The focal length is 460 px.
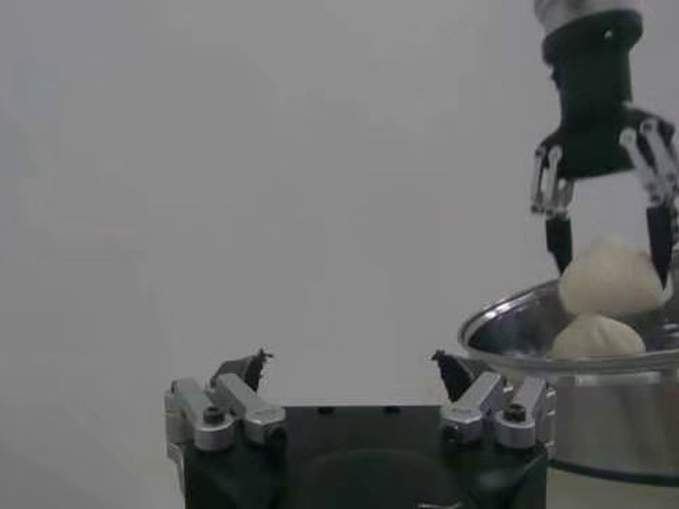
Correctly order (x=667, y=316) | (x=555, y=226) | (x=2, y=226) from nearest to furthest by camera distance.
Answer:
(x=555, y=226)
(x=667, y=316)
(x=2, y=226)

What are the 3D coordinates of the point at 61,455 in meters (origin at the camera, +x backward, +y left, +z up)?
(-0.656, 0.413, -0.298)

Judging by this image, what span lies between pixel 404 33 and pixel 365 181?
22.0cm

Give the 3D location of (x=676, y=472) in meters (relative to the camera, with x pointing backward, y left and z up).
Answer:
(-0.247, -0.181, -0.117)

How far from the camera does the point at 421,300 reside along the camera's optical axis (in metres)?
0.684

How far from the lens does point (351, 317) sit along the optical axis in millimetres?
675

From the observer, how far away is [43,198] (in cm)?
63.5

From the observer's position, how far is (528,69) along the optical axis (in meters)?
0.688

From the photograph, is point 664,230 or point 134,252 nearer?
point 664,230

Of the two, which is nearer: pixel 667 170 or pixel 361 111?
pixel 667 170

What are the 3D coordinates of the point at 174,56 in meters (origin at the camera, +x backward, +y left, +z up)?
(-0.635, 0.233, 0.280)

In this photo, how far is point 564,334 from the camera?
0.412m

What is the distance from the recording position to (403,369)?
0.686 meters

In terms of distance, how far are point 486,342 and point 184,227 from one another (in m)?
0.440

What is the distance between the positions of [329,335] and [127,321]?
295mm

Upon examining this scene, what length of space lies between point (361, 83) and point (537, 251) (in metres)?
0.364

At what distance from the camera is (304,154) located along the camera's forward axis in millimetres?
658

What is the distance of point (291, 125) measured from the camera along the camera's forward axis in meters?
0.654

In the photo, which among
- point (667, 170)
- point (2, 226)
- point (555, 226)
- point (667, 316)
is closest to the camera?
point (667, 170)

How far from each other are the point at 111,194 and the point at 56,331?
0.707 feet

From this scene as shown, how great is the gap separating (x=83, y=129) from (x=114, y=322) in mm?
280

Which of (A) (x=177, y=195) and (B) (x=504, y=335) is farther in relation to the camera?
(A) (x=177, y=195)

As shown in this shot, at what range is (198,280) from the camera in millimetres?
655
